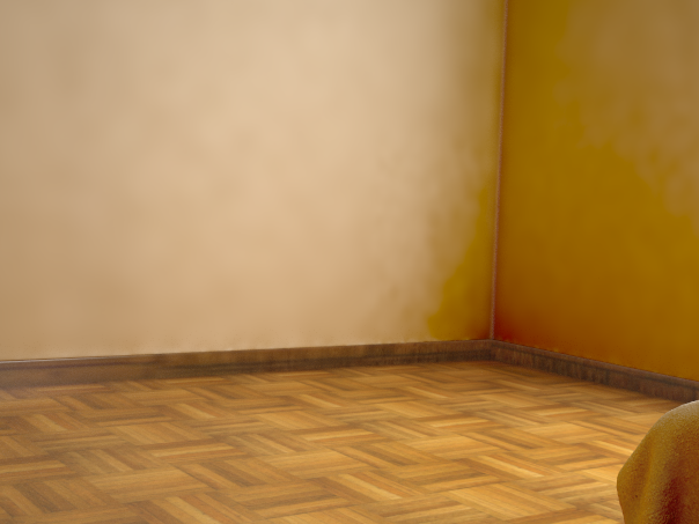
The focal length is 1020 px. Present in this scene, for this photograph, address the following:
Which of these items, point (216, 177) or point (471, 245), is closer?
point (216, 177)

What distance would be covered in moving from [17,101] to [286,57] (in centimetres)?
122

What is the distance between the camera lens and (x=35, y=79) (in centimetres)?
392

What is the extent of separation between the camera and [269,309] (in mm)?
4603

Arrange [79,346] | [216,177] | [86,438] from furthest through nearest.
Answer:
[216,177]
[79,346]
[86,438]

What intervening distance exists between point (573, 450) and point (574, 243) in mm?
1669

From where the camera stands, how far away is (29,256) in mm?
3977

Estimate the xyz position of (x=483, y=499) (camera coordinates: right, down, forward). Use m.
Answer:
(0.35, 0.62, 2.82)

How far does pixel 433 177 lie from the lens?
508cm

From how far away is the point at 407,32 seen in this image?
492 centimetres

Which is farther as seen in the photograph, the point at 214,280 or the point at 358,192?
the point at 358,192

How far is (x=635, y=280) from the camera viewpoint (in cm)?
461

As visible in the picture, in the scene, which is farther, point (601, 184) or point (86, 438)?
point (601, 184)

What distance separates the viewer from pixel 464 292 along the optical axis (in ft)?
17.2

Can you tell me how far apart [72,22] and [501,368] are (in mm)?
2580

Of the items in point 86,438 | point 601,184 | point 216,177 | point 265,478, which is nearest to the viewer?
point 265,478

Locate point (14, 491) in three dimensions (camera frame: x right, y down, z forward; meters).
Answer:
(-0.83, 0.56, 2.67)

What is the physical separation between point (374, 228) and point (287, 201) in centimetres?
50

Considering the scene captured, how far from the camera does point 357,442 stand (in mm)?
3381

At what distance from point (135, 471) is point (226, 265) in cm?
164

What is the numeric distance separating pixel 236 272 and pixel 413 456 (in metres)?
1.53

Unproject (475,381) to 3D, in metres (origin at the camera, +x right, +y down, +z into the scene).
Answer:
(0.56, 0.52, 4.66)

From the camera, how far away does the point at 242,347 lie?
4.54m
